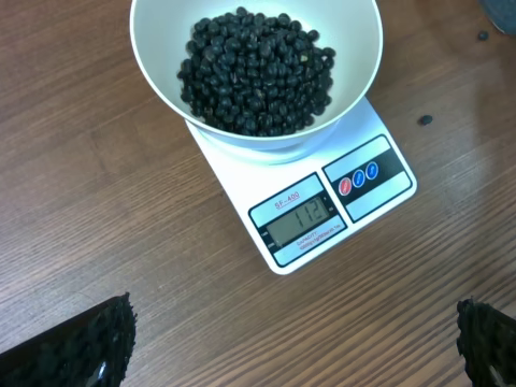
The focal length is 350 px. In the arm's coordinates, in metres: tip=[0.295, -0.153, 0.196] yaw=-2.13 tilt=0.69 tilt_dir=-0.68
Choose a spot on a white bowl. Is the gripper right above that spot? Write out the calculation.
White bowl: pixel (344, 19)
Going straight down, the gripper lands at: (278, 289)
Offset right in the picture ≈ 0.045 m
Offset up in the picture ≈ 0.210 m
Picture right, in the arm's axes = (cos(yaw), sin(yaw)) = (cos(-2.13), sin(-2.13)) = (-0.531, -0.848)
Picture up, in the arm's axes = (-sin(yaw), cos(yaw)) = (0.848, -0.531)
Move = offset right × picture right + offset up × picture up = 0.045 × (-0.531, -0.848) + 0.210 × (0.848, -0.531) = (0.154, -0.150) m
Goal = tip + move = (0.295, -0.153) + (0.154, -0.150) = (0.449, -0.303) m
Distance to move = √(0.154² + (-0.150)²) = 0.215 m
Lined up (within 0.02 m)? 0.215 ≥ 0.02, so no
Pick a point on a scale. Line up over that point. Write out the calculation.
Scale: pixel (311, 191)
Going straight down, the gripper lands at: (278, 289)
Offset right in the picture ≈ 0.026 m
Offset up in the picture ≈ 0.081 m
Picture right, in the arm's axes = (cos(yaw), sin(yaw)) = (cos(-2.13), sin(-2.13)) = (-0.531, -0.848)
Picture up, in the arm's axes = (-sin(yaw), cos(yaw)) = (0.848, -0.531)
Move = offset right × picture right + offset up × picture up = 0.026 × (-0.531, -0.848) + 0.081 × (0.848, -0.531) = (0.055, -0.065) m
Goal = tip + move = (0.295, -0.153) + (0.055, -0.065) = (0.350, -0.218) m
Distance to move = √(0.055² + (-0.065)²) = 0.085 m
Lined up before moving (within 0.02 m)? 0.085 ≥ 0.02, so no
